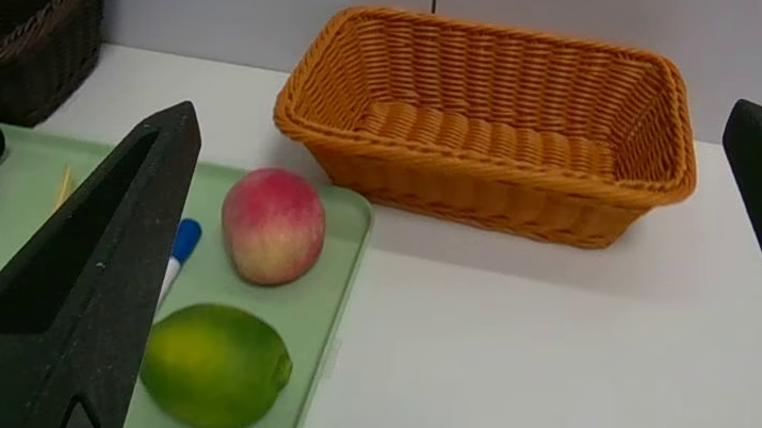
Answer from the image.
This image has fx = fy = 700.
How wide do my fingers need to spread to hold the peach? I'd put it at 0.066 m.
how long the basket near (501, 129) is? 0.291 m, roughly.
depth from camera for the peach 0.442 m from the camera.
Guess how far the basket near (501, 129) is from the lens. Roughly 0.624 m from the viewpoint.
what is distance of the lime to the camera I'd say 0.360 m.
